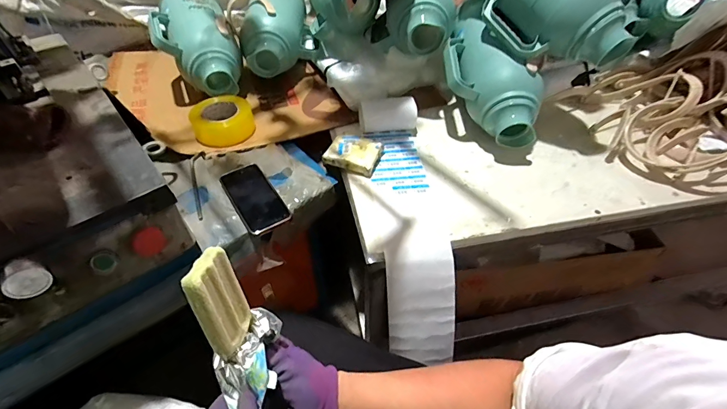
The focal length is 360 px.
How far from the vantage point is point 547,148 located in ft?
2.541

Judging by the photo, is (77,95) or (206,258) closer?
(206,258)

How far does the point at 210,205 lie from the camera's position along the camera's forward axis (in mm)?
668

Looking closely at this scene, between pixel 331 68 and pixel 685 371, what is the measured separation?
33.95 inches

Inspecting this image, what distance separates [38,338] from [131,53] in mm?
845

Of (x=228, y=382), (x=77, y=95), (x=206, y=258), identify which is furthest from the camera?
(x=77, y=95)

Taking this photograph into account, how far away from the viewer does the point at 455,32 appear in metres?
0.842

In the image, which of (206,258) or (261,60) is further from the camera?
(261,60)

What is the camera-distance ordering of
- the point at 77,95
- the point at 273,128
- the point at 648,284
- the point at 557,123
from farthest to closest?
the point at 648,284 → the point at 557,123 → the point at 273,128 → the point at 77,95

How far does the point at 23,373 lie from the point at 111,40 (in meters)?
0.936

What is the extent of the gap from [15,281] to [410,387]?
1.496 ft

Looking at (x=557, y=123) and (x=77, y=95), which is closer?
(x=77, y=95)

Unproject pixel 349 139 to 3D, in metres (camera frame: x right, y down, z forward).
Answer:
(-0.029, -0.130, 0.737)

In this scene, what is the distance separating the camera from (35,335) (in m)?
0.479

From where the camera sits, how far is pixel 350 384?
0.394m

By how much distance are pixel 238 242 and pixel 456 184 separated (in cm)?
41.3

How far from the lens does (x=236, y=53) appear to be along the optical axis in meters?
0.857

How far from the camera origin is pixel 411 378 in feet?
1.360

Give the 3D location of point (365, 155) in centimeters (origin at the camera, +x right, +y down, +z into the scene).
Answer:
(0.5, -9.5, 71.2)

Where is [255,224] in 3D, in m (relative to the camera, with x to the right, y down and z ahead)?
(-0.188, 0.035, 0.636)

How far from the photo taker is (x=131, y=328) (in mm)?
571

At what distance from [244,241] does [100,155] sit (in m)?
0.244

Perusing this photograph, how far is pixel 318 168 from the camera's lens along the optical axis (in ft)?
2.464
